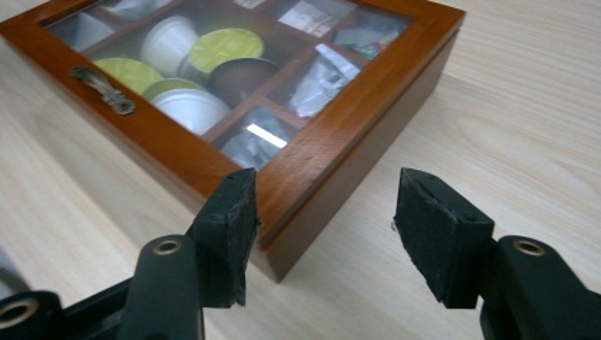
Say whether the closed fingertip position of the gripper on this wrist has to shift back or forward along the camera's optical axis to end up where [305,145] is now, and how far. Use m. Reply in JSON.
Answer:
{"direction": "forward", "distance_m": 0.030}

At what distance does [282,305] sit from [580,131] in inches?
9.35

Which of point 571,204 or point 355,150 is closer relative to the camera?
point 355,150

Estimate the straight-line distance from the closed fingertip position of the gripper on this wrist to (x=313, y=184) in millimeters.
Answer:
22

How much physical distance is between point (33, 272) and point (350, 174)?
191 mm

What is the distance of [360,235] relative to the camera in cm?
18.1

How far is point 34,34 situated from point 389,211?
26.2 centimetres

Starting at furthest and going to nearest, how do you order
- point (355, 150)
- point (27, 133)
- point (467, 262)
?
point (27, 133) → point (355, 150) → point (467, 262)

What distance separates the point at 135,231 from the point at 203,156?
0.08m

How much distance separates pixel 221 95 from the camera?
0.586 ft

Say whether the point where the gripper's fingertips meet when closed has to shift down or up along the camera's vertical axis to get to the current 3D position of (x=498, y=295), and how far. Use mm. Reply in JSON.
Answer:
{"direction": "down", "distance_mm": 20}

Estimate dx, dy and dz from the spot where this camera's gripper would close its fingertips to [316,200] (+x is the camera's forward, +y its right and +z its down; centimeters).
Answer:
(3.1, -0.1, 0.8)

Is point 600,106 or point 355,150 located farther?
point 600,106

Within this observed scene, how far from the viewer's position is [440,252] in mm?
74

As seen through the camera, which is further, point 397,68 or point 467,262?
point 397,68

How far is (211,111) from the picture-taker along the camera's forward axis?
6.73 inches

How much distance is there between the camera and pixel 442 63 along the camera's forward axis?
21.8 centimetres

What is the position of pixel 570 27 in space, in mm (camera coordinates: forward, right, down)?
(284, 250, -132)

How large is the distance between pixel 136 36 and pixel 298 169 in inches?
6.81

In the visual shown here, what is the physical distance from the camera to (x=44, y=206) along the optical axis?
20.2 cm

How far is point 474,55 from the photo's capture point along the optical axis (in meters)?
0.27

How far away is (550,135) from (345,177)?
6.53 inches

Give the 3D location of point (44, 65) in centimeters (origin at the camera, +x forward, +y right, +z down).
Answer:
(18.7, -15.6, -6.4)

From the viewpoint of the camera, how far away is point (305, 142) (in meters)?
0.14

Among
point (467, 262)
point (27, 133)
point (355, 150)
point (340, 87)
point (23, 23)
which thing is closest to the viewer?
point (467, 262)

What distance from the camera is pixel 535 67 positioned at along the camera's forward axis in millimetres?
257

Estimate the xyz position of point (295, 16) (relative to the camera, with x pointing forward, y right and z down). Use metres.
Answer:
(0.225, -0.003, -0.113)
